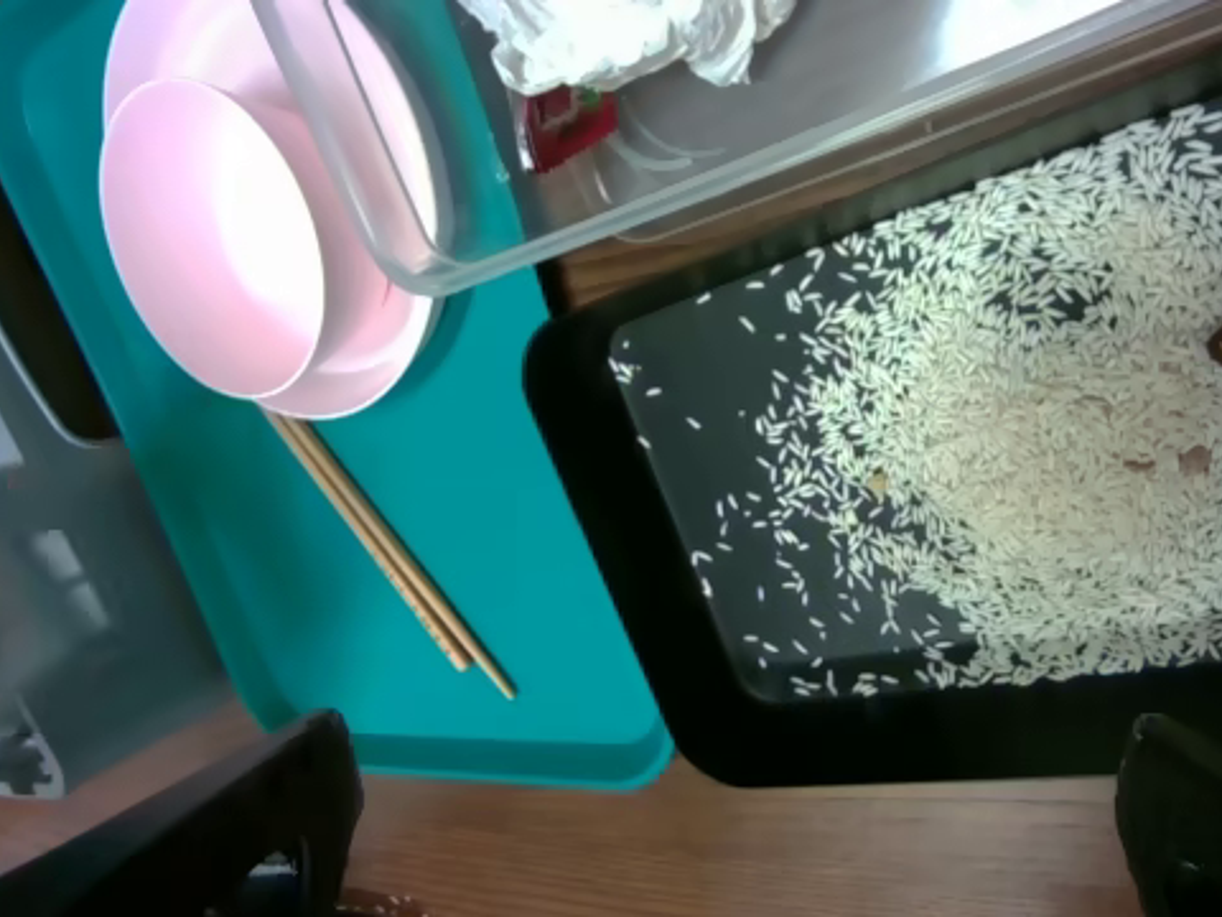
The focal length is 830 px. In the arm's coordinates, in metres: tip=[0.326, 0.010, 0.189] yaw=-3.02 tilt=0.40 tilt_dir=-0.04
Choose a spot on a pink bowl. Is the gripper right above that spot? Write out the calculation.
Pink bowl: pixel (207, 215)
Where the gripper would land: (974, 365)
Gap right in the picture ≈ -0.336 m
Gap up in the picture ≈ 0.035 m
Picture right, in the arm's axes = (cos(yaw), sin(yaw)) = (cos(-3.02), sin(-3.02)) = (-0.993, -0.121)
Picture up, in the arm's axes = (-sin(yaw), cos(yaw)) = (0.121, -0.993)
Move = gap right × picture right + gap up × picture up = -0.336 × (-0.993, -0.121) + 0.035 × (0.121, -0.993) = (0.338, 0.006) m
Goal = tip + move = (0.326, 0.010) + (0.338, 0.006) = (0.664, 0.016) m
Length of the move = √(0.338² + 0.006²) = 0.338 m
Lined up (within 0.02 m)? 0.338 ≥ 0.02, so no
